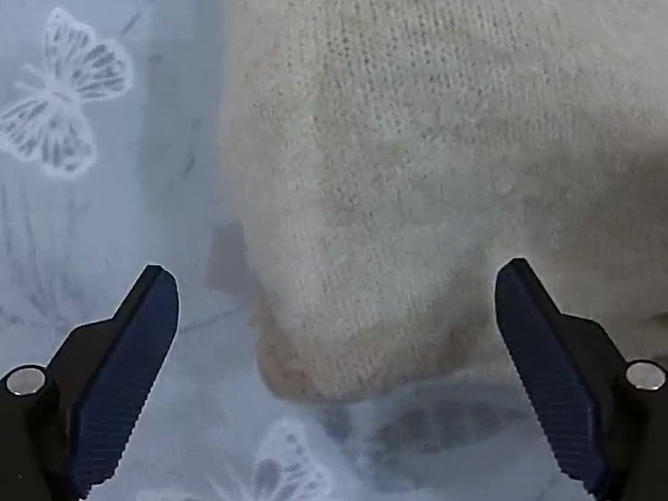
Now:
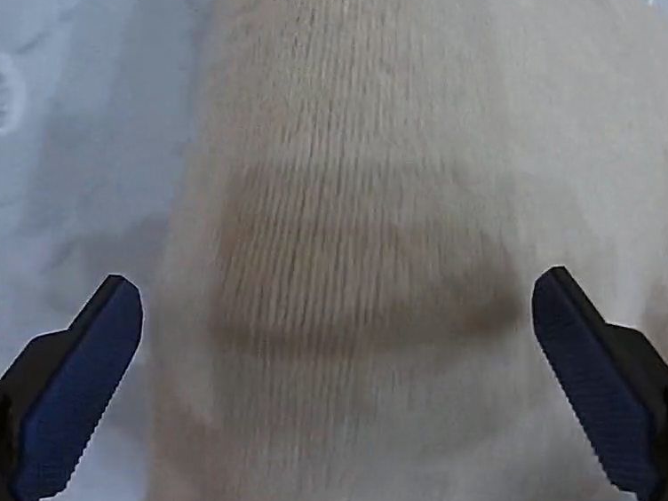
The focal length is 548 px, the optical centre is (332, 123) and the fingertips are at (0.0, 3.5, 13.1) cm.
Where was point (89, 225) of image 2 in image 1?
[201, 139]
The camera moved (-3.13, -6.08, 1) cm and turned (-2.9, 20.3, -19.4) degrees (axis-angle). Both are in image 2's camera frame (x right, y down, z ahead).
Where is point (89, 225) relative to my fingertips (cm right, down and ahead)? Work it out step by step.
Match in image 1: (201, 139)
Lens distortion: large, but it has little effect on this depth
Corrected for the turn = (201, 139) rotated by (2.9, -20.3, 19.4) degrees = (-23, 23)
Shift in y = 23 - 225 = -202 px
Pixels from centre = 23 - 123 = -100 px
Depth = (focal length × move down - pixels from centre × move ahead) / shift = (548 × (-6.08) - (-100) × 1) / (-202) = (-3331.84 - (-100)) / (-202) = -3231.84 / (-202) = 16.0 cm
Right of the camera ≈ -7.8 cm
Down from the camera ≈ 3.2 cm
Offset = (right, down, depth) - fingertips = (-7.8, 3.2, 16.0) - (0.0, 3.5, 13.1) = (-7.8, -0.3, 2.9) cm
If I closed now, would that point be between the fingertips? no
